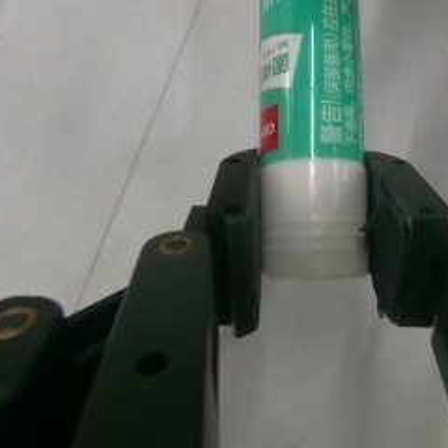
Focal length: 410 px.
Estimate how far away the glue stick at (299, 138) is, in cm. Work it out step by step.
Physical size ≈ 2.1 cm
Opposite edges: (259, 140), (362, 137)
Size in pixels = √((362 − 259)² + (140 − 137)²) = 103 px
Distance = focal length × physical size / size in pixels = 410 × 2.1 / 103 = 8.4 cm
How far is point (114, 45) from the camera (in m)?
0.133
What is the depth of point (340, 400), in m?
0.130
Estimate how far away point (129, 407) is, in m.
0.043
